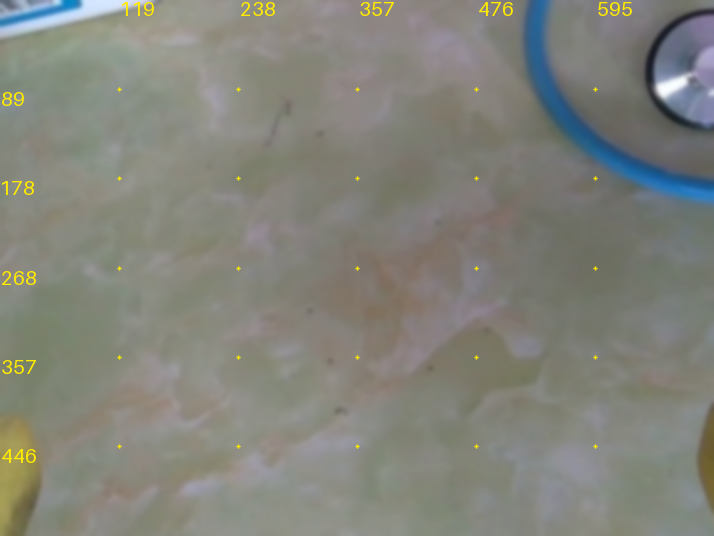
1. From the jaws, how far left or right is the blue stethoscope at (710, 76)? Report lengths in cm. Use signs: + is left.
-13.2
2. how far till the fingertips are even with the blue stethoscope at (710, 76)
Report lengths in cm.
17.4
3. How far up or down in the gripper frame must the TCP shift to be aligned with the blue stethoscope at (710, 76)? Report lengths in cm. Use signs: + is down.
-0.3
